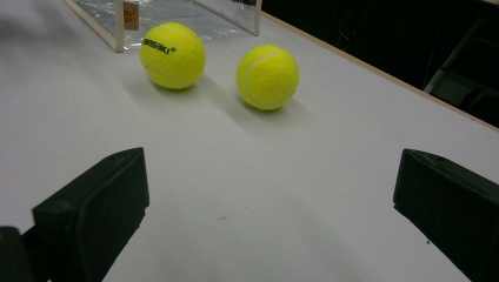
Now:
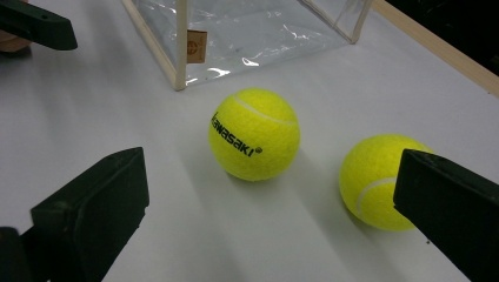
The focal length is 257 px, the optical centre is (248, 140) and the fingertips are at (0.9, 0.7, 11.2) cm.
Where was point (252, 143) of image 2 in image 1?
[168, 44]
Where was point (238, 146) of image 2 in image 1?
[159, 48]
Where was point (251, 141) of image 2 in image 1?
[167, 43]
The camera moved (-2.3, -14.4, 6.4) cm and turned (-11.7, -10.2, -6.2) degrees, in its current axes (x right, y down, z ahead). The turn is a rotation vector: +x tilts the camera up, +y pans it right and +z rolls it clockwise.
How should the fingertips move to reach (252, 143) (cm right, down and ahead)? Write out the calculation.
Same point in image 1: (168, 44)
Lens distortion: small
Corrected for the turn = (168, 44) rotated by (11.7, 10.2, 6.2) degrees = (225, -23)
Disparity in y = -23 - 143 = -166 px
Pixels from centre = -23 - 140 = -163 px
Depth = (focal length · move down - pixels from centre · move ahead) / disparity = (257 · (-14.4) - (-163) · 6.4) / (-166) = (-3700.8 - (-1043.2)) / (-166) = -2657.6 / (-166) = 16.0 cm
Right of the camera = (x - centre x) · depth / focal length = (252 - 248) · 16.0 / 257 = 0.2 cm
Down from the camera = (y - centre y) · depth / focal length = (143 - 140) · 16.0 / 257 = 0.2 cm
From the fingertips = (right, down, depth) - fingertips = (0.2, 0.2, 16.0) - (0.9, 0.7, 11.2) = (-0.7, -0.5, 4.8) cm
If I closed now, would that point be between the fingertips? no
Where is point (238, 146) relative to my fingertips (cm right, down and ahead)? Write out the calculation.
Same point in image 1: (159, 48)
Lens distortion: small
Corrected for the turn = (159, 48) rotated by (11.7, 10.2, 6.2) degrees = (215, -19)
Disparity in y = -19 - 146 = -165 px
Pixels from centre = -19 - 140 = -159 px
Depth = (focal length · move down - pixels from centre · move ahead) / disparity = (257 · (-14.4) - (-159) · 6.4) / (-165) = (-3700.8 - (-1017.6)) / (-165) = -2683.2 / (-165) = 16.3 cm
Right of the camera = (x - centre x) · depth / focal length = (238 - 248) · 16.3 / 257 = -0.6 cm
Down from the camera = (y - centre y) · depth / focal length = (146 - 140) · 16.3 / 257 = 0.4 cm
From the fingertips = (right, down, depth) - fingertips = (-0.6, 0.4, 16.3) - (0.9, 0.7, 11.2) = (-1.5, -0.3, 5.1) cm
If I closed now, would that point be between the fingertips? no
